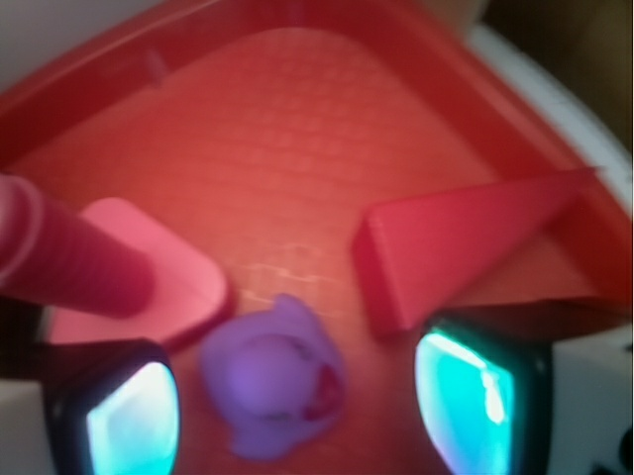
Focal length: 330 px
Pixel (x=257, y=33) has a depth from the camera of 12.9 cm.
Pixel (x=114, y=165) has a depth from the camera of 10.9 cm.
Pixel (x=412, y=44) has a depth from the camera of 10.9 cm.
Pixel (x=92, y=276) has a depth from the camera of 5.9 cm.
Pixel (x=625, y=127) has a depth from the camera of 11.7 cm.
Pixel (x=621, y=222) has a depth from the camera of 8.2 cm.
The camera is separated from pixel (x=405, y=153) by 10.8 cm.
